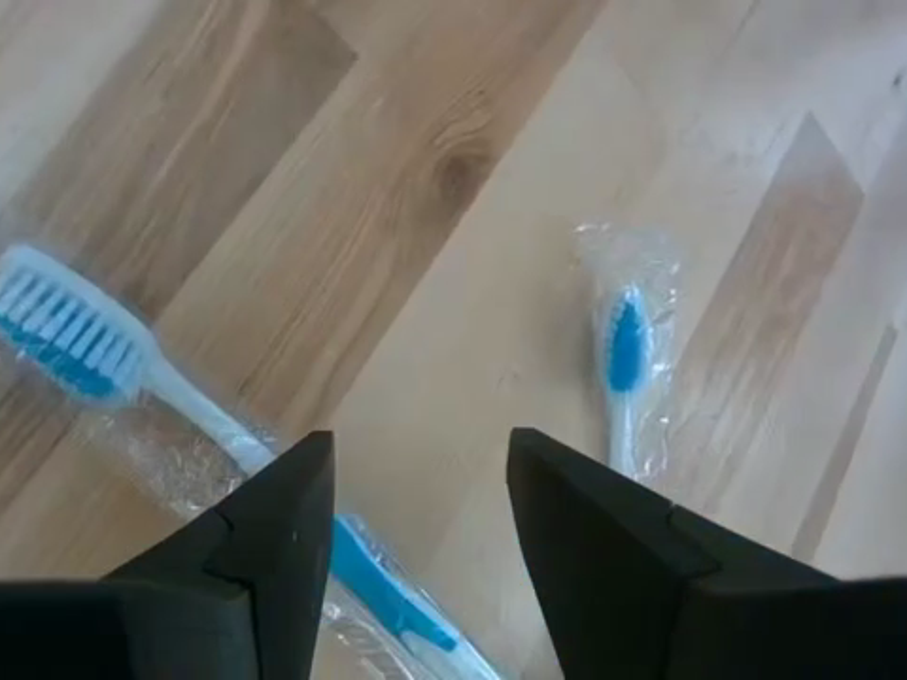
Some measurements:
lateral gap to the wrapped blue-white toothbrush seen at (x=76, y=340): left by 6.3 centimeters
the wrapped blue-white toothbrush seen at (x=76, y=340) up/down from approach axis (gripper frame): up by 1.9 centimeters
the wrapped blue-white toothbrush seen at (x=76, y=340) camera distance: 10.8 centimeters
